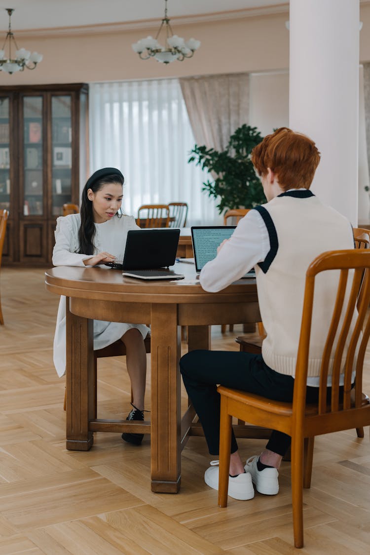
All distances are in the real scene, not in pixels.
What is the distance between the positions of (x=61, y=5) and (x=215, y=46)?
204cm

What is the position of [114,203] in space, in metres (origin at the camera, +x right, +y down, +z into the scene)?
(-0.31, -0.32, 2.88)

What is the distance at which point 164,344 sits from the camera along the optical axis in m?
2.16

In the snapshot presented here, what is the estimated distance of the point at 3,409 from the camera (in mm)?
3170

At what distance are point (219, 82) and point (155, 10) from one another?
49.8 inches

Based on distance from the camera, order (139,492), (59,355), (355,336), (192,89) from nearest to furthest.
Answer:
(355,336), (139,492), (59,355), (192,89)

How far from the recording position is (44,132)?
31.6ft

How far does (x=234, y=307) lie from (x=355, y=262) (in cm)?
52

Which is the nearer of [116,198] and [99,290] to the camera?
[99,290]

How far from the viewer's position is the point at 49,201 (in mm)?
9703

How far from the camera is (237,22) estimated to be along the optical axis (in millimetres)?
8617

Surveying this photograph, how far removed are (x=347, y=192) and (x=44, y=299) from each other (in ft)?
14.0

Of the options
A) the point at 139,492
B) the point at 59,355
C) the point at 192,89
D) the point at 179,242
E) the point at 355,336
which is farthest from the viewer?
the point at 192,89

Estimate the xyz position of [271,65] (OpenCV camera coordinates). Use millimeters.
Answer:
(1107, -2709, 8508)

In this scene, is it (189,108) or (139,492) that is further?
(189,108)

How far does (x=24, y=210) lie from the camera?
9797 mm

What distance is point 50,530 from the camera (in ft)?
6.46

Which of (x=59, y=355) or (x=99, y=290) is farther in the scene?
(x=59, y=355)

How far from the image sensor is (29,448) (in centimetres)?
266

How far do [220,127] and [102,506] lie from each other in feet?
24.7

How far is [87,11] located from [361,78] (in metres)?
3.54

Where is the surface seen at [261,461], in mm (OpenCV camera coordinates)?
(259, 626, 2260)

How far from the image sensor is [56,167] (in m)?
9.70
